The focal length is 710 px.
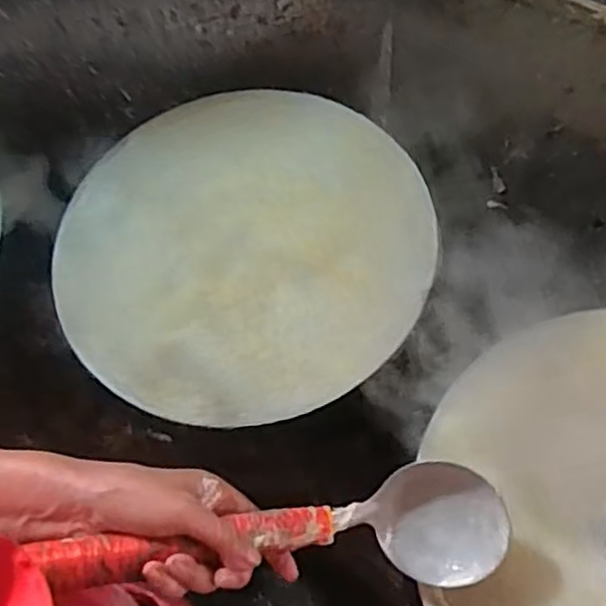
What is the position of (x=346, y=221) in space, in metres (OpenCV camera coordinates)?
(0.044, -0.083, 0.716)

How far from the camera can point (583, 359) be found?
24.81 inches

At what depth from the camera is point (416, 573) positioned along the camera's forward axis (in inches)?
20.62

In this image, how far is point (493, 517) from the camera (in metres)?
0.52

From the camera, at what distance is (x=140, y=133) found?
769mm

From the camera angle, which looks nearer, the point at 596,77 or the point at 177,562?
the point at 177,562

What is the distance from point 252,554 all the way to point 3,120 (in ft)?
2.59

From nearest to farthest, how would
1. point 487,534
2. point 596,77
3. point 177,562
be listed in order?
point 177,562
point 487,534
point 596,77

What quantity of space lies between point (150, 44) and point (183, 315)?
40.9 centimetres

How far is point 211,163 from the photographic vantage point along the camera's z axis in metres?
0.75

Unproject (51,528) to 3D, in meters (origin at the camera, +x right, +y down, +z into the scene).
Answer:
(-0.149, 0.134, 0.422)

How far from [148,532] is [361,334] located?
0.982 feet

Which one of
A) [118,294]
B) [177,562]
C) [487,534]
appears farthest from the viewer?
[118,294]

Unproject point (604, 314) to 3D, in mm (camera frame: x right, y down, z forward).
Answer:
(279, 11, 657)

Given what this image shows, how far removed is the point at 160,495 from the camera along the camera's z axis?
420 mm

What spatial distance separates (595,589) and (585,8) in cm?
53.3

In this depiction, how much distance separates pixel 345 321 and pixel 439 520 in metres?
0.21

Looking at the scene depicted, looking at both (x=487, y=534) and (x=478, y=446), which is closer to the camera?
(x=487, y=534)

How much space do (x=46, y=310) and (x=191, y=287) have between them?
230 mm

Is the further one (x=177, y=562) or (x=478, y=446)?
(x=478, y=446)

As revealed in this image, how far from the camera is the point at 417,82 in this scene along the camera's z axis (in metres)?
0.91

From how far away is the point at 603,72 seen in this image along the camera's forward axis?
74.9 centimetres

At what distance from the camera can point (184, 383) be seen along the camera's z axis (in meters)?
0.65
